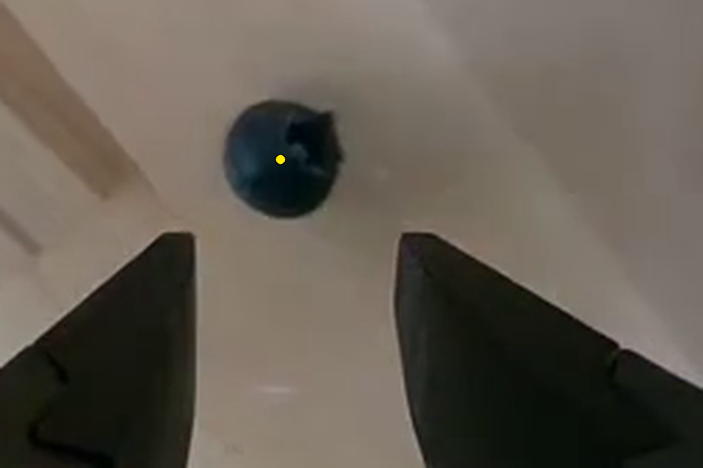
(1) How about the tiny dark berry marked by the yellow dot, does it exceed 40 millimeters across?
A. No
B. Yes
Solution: A
